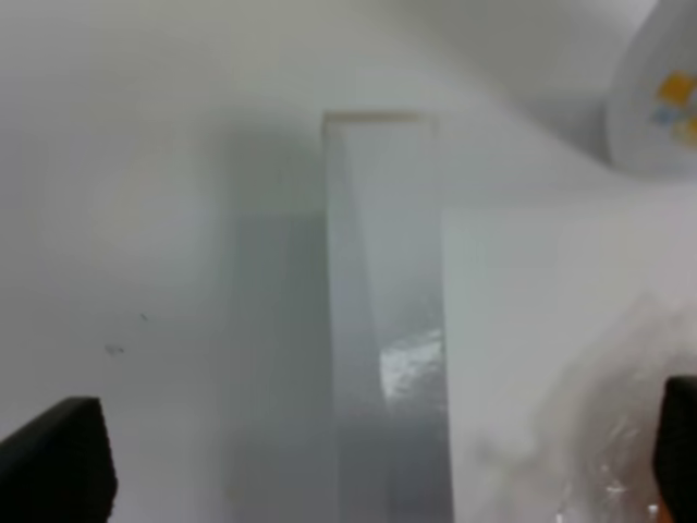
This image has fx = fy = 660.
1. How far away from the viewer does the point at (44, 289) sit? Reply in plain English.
The camera is 0.214 meters from the point at (44, 289).
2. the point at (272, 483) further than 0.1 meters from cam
Yes.
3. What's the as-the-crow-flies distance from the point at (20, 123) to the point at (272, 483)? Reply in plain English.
Straight line: 0.145 meters.
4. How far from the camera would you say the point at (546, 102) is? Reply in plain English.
Close to 0.217 meters.
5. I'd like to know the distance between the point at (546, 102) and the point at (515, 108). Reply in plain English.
About 0.010 meters.
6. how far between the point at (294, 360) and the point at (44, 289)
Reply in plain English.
Around 0.084 meters, point to point.
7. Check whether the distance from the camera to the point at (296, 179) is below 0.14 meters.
No.
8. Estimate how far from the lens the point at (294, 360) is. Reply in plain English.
0.206 meters or so.
